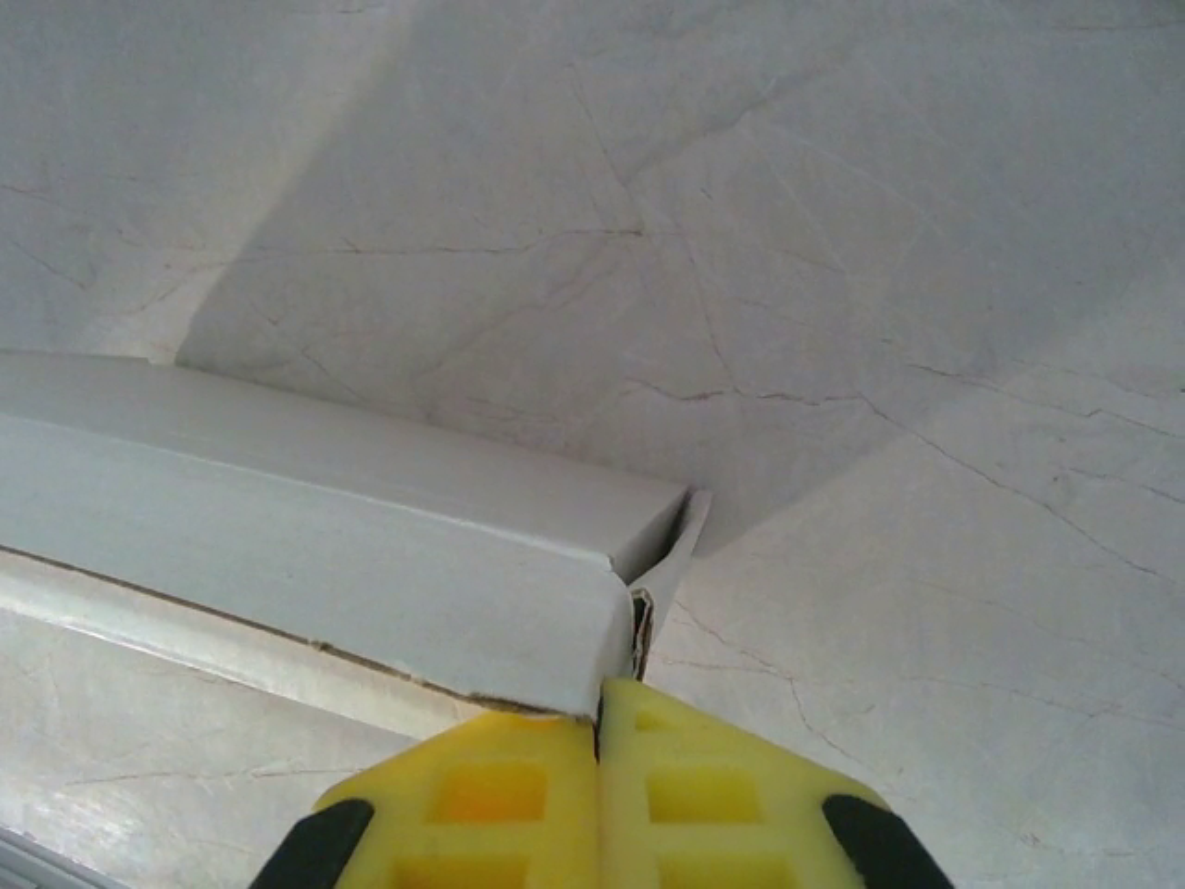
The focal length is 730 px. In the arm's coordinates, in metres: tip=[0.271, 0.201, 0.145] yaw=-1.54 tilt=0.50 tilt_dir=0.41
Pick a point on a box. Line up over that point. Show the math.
Box: at (334, 538)
Going straight down, the gripper lands at: (679, 564)
Error right in the image ≈ -0.036 m
Error up in the image ≈ 0.023 m
Image right, in the arm's axes = (cos(yaw), sin(yaw)) = (cos(-1.54), sin(-1.54)) = (0.031, -1.000)
Image up, in the arm's axes = (-sin(yaw), cos(yaw)) = (1.000, 0.031)
Move = error right * image right + error up * image up = -0.036 * (0.031, -1.000) + 0.023 * (1.000, 0.031) = (0.022, 0.037) m
Goal = tip + move = (0.271, 0.201) + (0.022, 0.037) = (0.293, 0.238) m
Distance to move = sqrt(0.022^2 + 0.037^2) = 0.043 m
Lined up before the move (within 0.02 m)? 0.043 >= 0.02, so no
